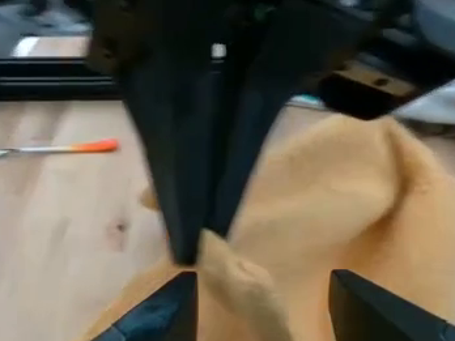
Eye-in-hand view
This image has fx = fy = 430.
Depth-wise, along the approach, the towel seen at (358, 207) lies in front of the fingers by 18.7 cm.
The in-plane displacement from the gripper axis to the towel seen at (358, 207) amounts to 8.3 cm to the right and 3.9 cm down.
